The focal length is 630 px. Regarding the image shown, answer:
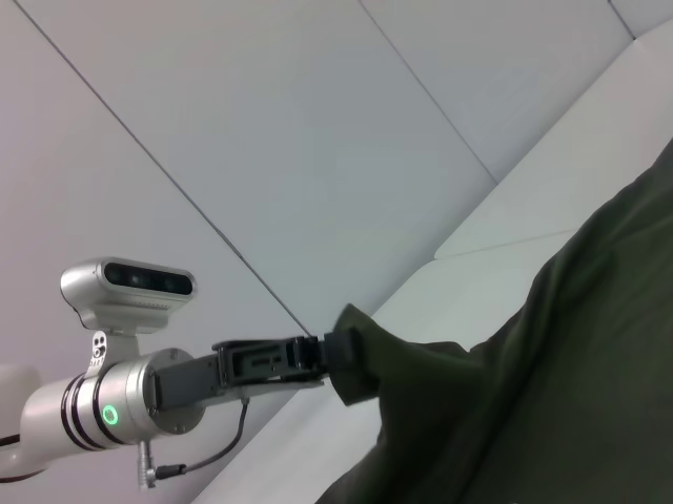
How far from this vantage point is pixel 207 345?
820mm

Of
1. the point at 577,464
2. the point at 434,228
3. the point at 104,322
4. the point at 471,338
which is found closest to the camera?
the point at 577,464

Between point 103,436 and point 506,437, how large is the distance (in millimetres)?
265

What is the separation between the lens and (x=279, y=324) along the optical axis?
0.857m

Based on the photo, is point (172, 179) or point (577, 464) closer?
point (577, 464)

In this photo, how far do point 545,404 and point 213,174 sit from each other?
54.0 cm

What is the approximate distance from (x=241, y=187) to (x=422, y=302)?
0.281 meters

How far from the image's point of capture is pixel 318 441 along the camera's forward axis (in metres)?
0.663

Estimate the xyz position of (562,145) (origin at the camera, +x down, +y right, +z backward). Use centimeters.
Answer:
(-15.8, 31.3, -91.6)

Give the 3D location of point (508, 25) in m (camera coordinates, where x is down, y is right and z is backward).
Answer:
(-0.363, 0.261, -1.010)

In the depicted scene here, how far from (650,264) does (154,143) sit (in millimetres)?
587

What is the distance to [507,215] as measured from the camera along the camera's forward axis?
0.830 meters

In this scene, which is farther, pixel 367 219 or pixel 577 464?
pixel 367 219

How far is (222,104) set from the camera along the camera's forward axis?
833 millimetres

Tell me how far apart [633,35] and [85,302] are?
1032mm

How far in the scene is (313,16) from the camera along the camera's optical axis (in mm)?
884

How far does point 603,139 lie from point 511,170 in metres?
0.209

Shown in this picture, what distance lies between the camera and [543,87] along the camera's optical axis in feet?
3.398

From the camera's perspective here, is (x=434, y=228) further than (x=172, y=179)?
Yes

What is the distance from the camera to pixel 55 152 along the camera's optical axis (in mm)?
755

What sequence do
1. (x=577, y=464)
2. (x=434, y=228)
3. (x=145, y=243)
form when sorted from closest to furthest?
(x=577, y=464)
(x=145, y=243)
(x=434, y=228)

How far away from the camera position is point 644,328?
421mm

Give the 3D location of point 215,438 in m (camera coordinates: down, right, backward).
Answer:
(0.235, -0.164, -0.822)
